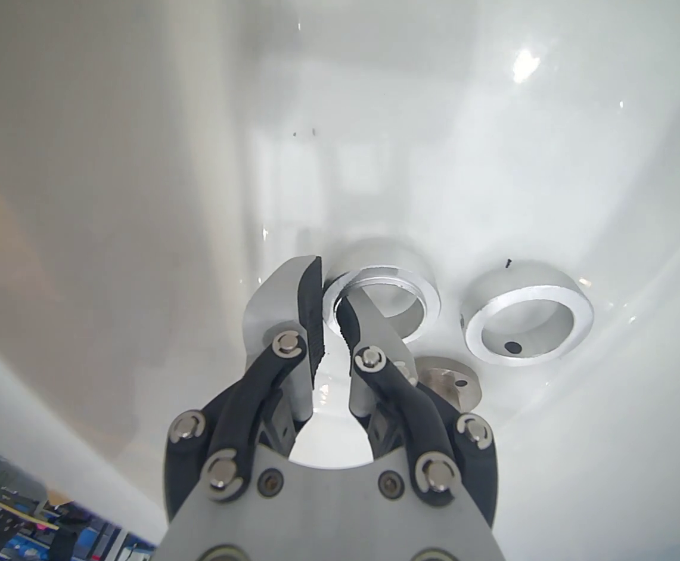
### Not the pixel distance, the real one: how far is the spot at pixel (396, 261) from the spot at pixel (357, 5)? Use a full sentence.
Measured in 3D, the distance from the spot at pixel (396, 261) to the spot at pixel (357, 5) is 8.3cm.

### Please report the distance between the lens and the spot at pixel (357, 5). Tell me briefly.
The scene depth at the spot at pixel (357, 5) is 7.8cm.

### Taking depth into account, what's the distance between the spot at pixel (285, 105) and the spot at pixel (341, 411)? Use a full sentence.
From the spot at pixel (285, 105) to the spot at pixel (341, 411) it is 19.4cm.

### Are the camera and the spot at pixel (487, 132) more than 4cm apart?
Yes.

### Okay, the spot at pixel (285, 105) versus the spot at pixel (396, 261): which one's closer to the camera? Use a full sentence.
Depth-wise, of the spot at pixel (285, 105) and the spot at pixel (396, 261), the nearer is the spot at pixel (285, 105).

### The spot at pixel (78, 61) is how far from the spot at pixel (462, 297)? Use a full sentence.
The Euclidean distance from the spot at pixel (462, 297) to the spot at pixel (78, 61) measures 15.2cm.

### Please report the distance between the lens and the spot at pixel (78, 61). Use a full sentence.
In this image, the depth of the spot at pixel (78, 61) is roughly 6.1cm.

